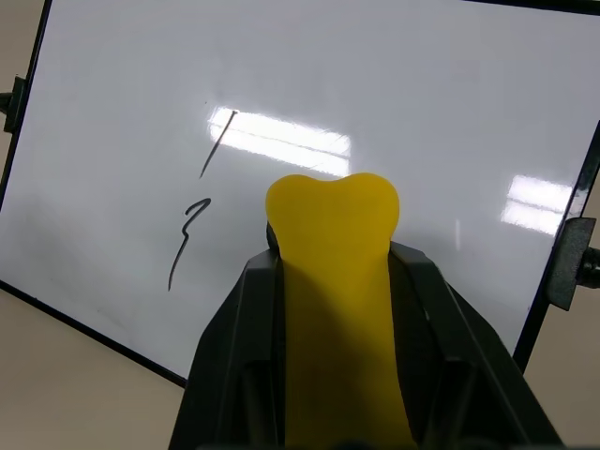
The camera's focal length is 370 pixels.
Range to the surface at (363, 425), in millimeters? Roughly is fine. 82 millimetres
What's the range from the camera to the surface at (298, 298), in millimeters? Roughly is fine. 88 millimetres
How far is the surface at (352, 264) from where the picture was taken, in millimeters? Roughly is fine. 91 millimetres
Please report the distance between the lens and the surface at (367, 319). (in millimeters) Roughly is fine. 87 millimetres
